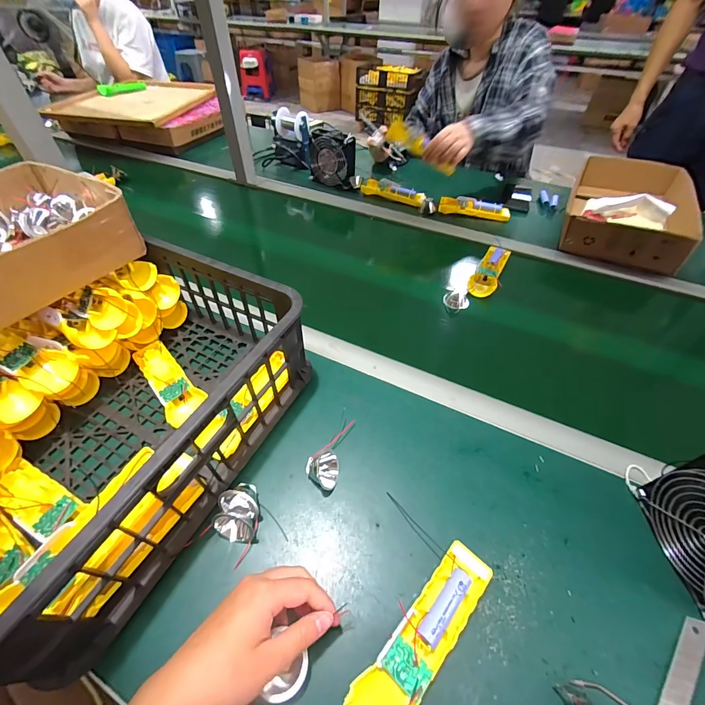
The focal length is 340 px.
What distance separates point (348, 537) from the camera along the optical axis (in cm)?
36.4

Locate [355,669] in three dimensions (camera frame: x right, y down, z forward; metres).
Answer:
(0.003, 0.275, 0.294)

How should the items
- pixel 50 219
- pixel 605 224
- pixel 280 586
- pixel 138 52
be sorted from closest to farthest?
pixel 280 586 → pixel 50 219 → pixel 605 224 → pixel 138 52

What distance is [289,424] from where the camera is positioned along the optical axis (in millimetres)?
449

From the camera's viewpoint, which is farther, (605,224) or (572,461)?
(605,224)

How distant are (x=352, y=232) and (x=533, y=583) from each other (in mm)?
907

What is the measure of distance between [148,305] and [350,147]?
631 millimetres

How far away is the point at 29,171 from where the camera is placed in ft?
1.582

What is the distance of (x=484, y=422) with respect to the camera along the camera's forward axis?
1.479ft

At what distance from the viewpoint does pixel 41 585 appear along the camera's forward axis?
221 mm

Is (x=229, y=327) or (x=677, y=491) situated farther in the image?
(x=229, y=327)

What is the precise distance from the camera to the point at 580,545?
1.166 feet

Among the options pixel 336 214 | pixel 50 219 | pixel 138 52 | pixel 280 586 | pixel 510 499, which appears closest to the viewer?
pixel 280 586

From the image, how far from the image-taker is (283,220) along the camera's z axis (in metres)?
1.063

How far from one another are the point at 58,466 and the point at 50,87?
6.161 feet

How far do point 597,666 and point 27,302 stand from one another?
0.671 m

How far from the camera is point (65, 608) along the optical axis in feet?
0.886

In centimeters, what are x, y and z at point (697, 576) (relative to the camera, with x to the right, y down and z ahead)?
(32.3, 21.0, 31.8)

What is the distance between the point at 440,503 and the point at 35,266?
1.707 feet

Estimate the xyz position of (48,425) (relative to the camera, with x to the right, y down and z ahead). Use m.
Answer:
(-0.380, 0.091, 0.425)

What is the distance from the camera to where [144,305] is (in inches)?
18.52

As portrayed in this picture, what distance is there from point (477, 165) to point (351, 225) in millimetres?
434

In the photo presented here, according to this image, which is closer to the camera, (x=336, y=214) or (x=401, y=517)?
(x=401, y=517)
